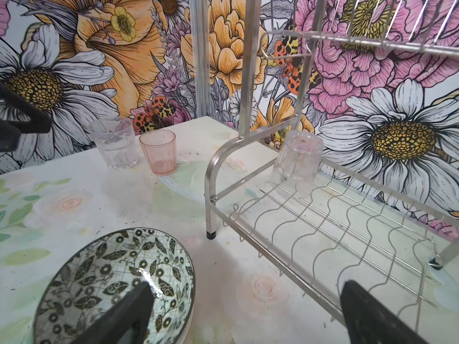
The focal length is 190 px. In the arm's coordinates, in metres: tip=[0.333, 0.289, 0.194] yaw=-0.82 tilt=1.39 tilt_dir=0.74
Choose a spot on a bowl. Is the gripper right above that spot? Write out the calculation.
Bowl: at (132, 256)
Spot straight below the gripper: below the image
Error right in the image ≈ -0.118 m
Error up in the image ≈ 0.082 m
Image right, in the arm's axes = (cos(yaw), sin(yaw)) = (cos(-0.82), sin(-0.82)) = (0.682, -0.731)
Image up, in the arm's axes = (-sin(yaw), cos(yaw)) = (0.731, 0.682)
Move = error right × image right + error up × image up = -0.118 × (0.682, -0.731) + 0.082 × (0.731, 0.682) = (-0.021, 0.142) m
New position = tip + move = (0.333, 0.289) + (-0.021, 0.142) = (0.312, 0.431) m
Distance to move = √((-0.021)² + 0.142²) = 0.144 m
Lined up (within 0.02 m)? 0.144 ≥ 0.02, so no
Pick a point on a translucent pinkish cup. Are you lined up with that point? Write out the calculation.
Translucent pinkish cup: at (163, 155)
Spot straight below the gripper: below the image
Error right in the image ≈ -0.165 m
Error up in the image ≈ 0.318 m
Image right, in the arm's axes = (cos(yaw), sin(yaw)) = (cos(-0.82), sin(-0.82)) = (0.682, -0.731)
Image up, in the arm's axes = (-sin(yaw), cos(yaw)) = (0.731, 0.682)
Move = error right × image right + error up × image up = -0.165 × (0.682, -0.731) + 0.318 × (0.731, 0.682) = (0.120, 0.337) m
New position = tip + move = (0.333, 0.289) + (0.120, 0.337) = (0.453, 0.626) m
Distance to move = √(0.120² + 0.337²) = 0.358 m
Lined up (within 0.02 m)? 0.358 ≥ 0.02, so no
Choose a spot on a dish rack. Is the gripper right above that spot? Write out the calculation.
Dish rack: at (328, 234)
Spot straight below the gripper: below the image
Error right in the image ≈ 0.168 m
Error up in the image ≈ 0.183 m
Image right, in the arm's axes = (cos(yaw), sin(yaw)) = (cos(-0.82), sin(-0.82)) = (0.682, -0.731)
Image up, in the arm's axes = (-sin(yaw), cos(yaw)) = (0.731, 0.682)
Move = error right × image right + error up × image up = 0.168 × (0.682, -0.731) + 0.183 × (0.731, 0.682) = (0.248, 0.002) m
New position = tip + move = (0.333, 0.289) + (0.248, 0.002) = (0.581, 0.291) m
Distance to move = √(0.248² + 0.002²) = 0.248 m
Lined up (within 0.02 m)? 0.248 ≥ 0.02, so no
